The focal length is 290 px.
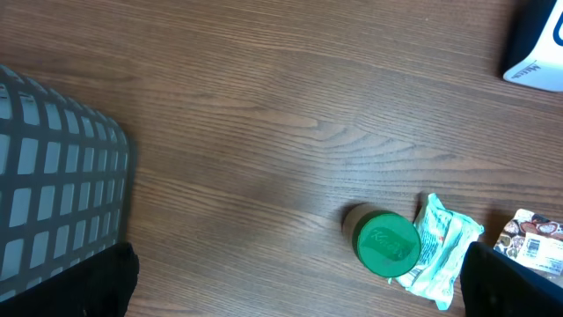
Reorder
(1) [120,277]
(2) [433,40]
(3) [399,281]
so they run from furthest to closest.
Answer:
(2) [433,40]
(3) [399,281]
(1) [120,277]

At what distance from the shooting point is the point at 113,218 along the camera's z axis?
0.334 metres

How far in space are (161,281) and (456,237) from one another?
0.376 meters

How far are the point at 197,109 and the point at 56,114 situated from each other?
0.178 meters

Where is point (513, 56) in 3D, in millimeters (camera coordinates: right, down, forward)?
(297, -132, 364)

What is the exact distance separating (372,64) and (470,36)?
5.38 inches

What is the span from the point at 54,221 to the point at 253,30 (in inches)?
12.39

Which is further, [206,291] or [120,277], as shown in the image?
[206,291]

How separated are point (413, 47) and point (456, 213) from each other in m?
0.223

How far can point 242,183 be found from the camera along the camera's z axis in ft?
1.255

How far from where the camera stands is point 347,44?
15.20 inches

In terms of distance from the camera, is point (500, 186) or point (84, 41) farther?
point (84, 41)

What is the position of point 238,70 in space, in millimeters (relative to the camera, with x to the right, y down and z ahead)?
(-59, -120, 390)

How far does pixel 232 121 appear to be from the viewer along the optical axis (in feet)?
1.269

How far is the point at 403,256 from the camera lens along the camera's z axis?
0.953 feet

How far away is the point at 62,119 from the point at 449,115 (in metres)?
0.428

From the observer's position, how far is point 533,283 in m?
0.067

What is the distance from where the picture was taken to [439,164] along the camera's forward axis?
37.5 cm

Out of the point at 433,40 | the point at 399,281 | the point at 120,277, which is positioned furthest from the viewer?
the point at 433,40

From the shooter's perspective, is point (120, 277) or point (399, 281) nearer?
point (120, 277)

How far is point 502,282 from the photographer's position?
7.5 centimetres

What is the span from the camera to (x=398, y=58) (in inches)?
15.08

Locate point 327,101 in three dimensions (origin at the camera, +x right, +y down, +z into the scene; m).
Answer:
(0.061, -0.077, 0.384)
